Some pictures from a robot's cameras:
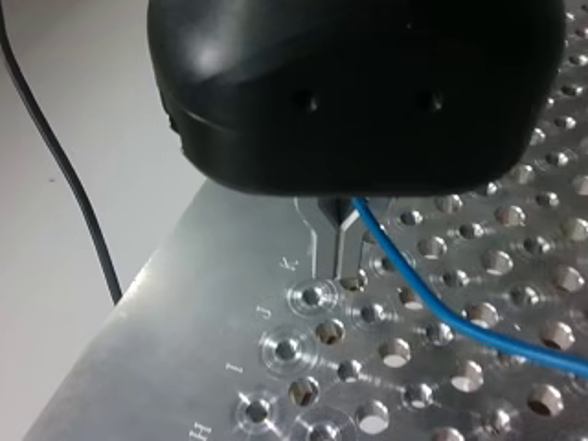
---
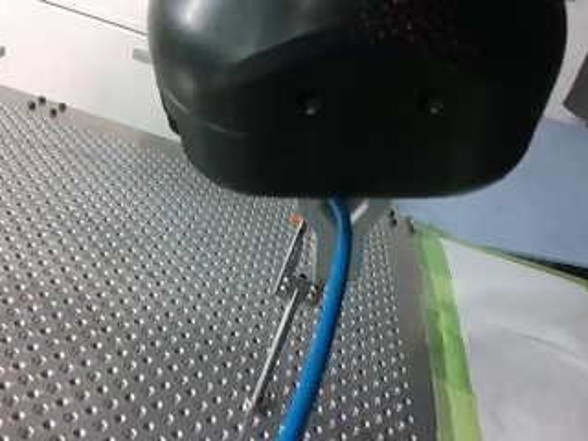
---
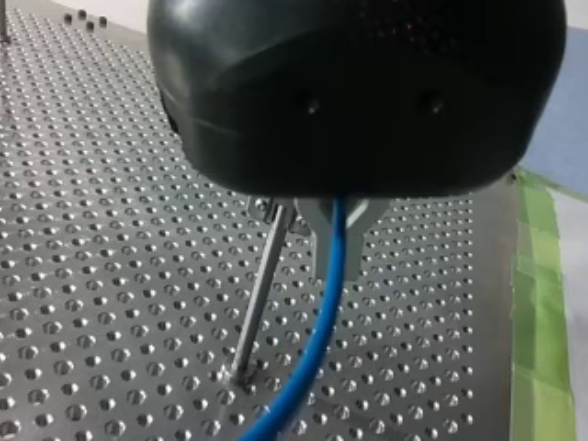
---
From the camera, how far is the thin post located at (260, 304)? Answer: 27.4cm
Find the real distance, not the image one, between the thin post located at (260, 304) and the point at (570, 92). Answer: 75.4cm
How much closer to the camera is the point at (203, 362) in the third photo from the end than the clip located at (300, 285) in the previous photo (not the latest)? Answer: 20.5cm
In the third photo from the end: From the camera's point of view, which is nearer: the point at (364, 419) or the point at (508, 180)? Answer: The point at (364, 419)
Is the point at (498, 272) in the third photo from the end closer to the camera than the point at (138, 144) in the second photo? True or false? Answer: True
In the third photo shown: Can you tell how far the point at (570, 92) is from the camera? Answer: 84.7cm
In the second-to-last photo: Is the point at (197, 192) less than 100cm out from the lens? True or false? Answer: True
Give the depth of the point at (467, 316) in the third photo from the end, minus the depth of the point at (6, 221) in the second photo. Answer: -36.8cm
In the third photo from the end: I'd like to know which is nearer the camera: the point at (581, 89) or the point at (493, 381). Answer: The point at (493, 381)
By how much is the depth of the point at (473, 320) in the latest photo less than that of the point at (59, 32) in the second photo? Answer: 80.6cm
